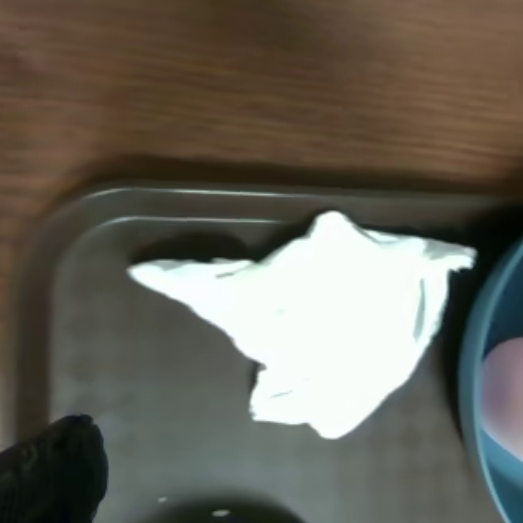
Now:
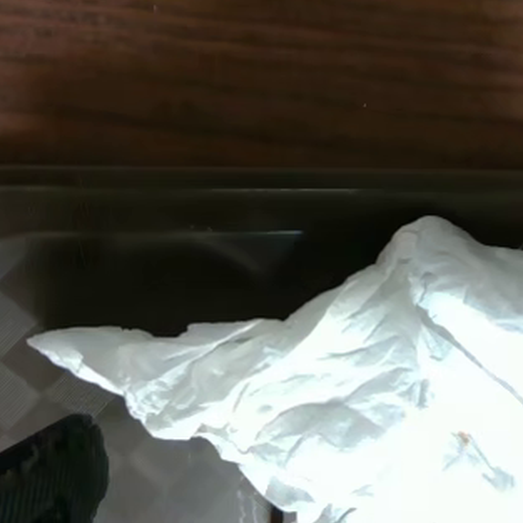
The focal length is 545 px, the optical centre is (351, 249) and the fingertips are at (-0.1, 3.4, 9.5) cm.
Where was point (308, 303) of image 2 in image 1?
[270, 253]
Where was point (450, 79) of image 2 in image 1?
[345, 145]
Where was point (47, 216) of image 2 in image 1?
[140, 206]
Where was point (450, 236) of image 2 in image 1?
[345, 222]
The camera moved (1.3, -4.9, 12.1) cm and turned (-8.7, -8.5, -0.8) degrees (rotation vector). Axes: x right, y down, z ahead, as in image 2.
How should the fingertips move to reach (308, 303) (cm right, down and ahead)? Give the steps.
Same point in image 1: (270, 253)
Lens distortion: small
With the camera's turn undone = (270, 253) rotated by (8.7, 8.5, 0.8) degrees = (352, 169)
Parallax in y = 169 − 303 = -134 px
Pixels from centre = 169 − 249 = -80 px
Depth = (focal length × move down − pixels from centre × move ahead) ÷ parallax = (545 × (-4.9) − (-80) × 12.1) ÷ (-134) = (-2670.5 − (-968)) ÷ (-134) = -1702.5 ÷ (-134) = 12.7 cm
Right of the camera = (x − centre x) × depth ÷ focal length = (308 − 351) × 12.7 ÷ 545 = -1.0 cm
Down from the camera = (y − centre y) × depth ÷ focal length = (303 − 249) × 12.7 ÷ 545 = 1.3 cm
Offset = (right, down, depth) − fingertips = (-1.0, 1.3, 12.7) − (-0.1, 3.4, 9.5) = (-0.9, -2.1, 3.2) cm
Would closing now pinch that exact spot? no
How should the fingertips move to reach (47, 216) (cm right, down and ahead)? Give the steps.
Same point in image 1: (140, 206)
Lens distortion: small
With the camera's turn undone = (140, 206) rotated by (8.7, 8.5, 0.8) degrees = (226, 122)
Parallax in x = 226 − 47 = 179 px
Pixels from centre = 226 − 351 = -125 px
Depth = (focal length × move right − pixels from centre × move ahead) ÷ parallax = (545 × 1.3 − (-125) × 12.1) ÷ 179 = (708.5 − (-1512.5)) ÷ 179 = 2221 ÷ 179 = 12.4 cm
Right of the camera = (x − centre x) × depth ÷ focal length = (47 − 351) × 12.4 ÷ 545 = -6.9 cm
Down from the camera = (y − centre y) × depth ÷ focal length = (216 − 249) × 12.4 ÷ 545 = -0.8 cm
Offset = (right, down, depth) − fingertips = (-6.9, -0.8, 12.4) − (-0.1, 3.4, 9.5) = (-6.8, -4.2, 2.9) cm
Would closing now pinch that exact spot? no
